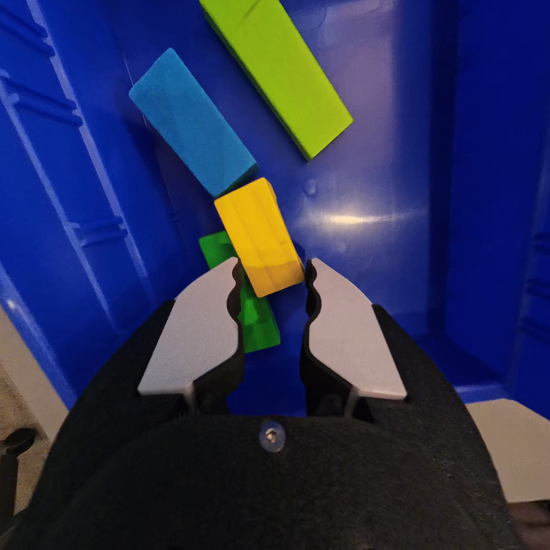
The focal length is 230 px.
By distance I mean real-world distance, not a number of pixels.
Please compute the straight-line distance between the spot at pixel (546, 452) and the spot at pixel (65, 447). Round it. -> about 39 cm
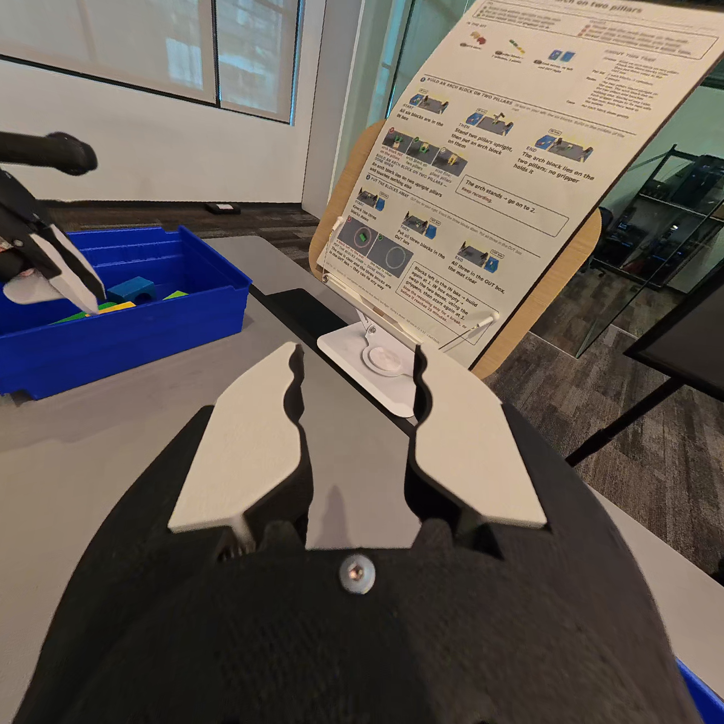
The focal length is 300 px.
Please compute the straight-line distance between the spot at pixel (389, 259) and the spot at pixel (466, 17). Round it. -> about 32 cm
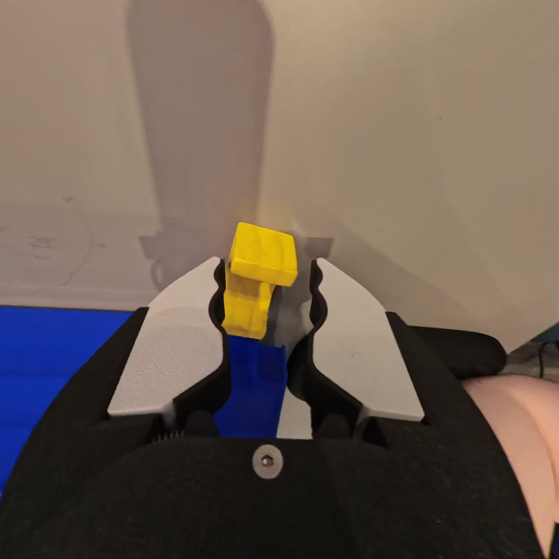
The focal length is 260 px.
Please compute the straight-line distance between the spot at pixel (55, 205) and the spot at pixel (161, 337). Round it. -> about 10 cm
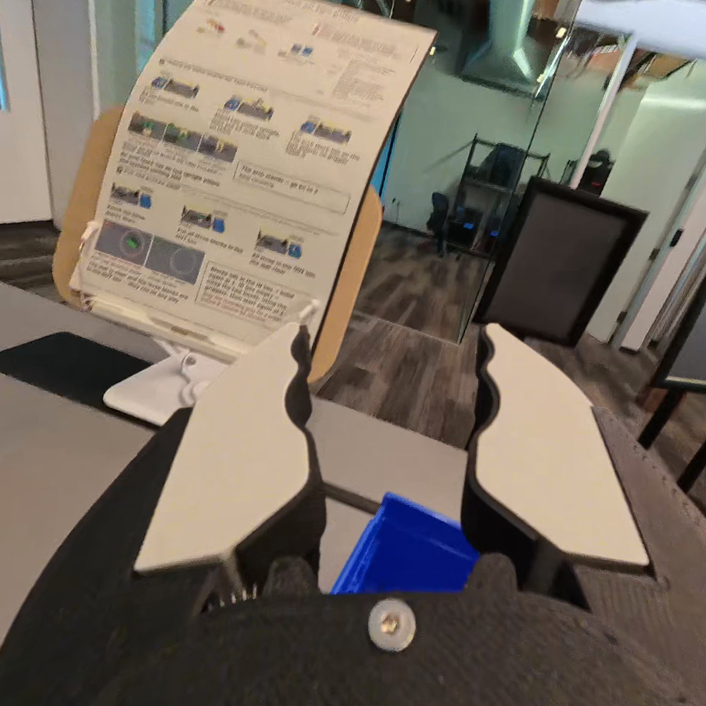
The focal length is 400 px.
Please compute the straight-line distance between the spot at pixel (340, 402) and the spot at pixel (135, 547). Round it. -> about 186 cm
